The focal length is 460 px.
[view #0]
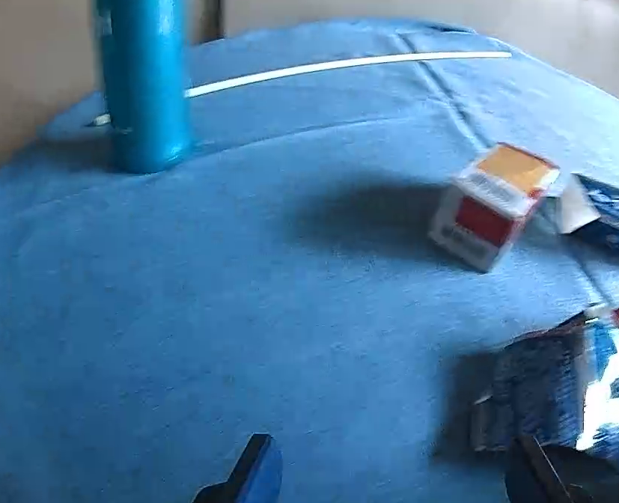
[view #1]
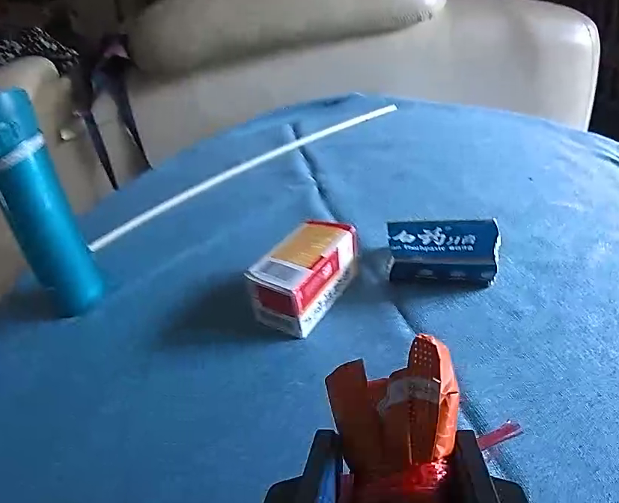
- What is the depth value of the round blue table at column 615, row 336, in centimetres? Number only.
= 28.0
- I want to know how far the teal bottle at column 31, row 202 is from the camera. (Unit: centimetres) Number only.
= 35.7
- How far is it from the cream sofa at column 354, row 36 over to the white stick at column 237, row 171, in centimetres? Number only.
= 32.1
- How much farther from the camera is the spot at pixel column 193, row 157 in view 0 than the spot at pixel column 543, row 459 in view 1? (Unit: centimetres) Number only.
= 11.6
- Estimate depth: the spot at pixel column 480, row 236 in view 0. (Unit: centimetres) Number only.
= 25.3
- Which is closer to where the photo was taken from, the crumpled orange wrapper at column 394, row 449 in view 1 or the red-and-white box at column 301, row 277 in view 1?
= crumpled orange wrapper
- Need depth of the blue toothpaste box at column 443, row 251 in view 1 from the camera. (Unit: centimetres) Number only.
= 33.7
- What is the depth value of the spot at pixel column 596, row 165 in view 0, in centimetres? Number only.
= 39.2
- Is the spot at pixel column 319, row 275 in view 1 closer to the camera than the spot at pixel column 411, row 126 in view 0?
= Yes.
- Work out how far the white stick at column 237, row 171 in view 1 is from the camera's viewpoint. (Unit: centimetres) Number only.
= 60.9
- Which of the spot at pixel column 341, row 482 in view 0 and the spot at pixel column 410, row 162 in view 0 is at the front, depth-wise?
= spot at pixel column 341, row 482 in view 0
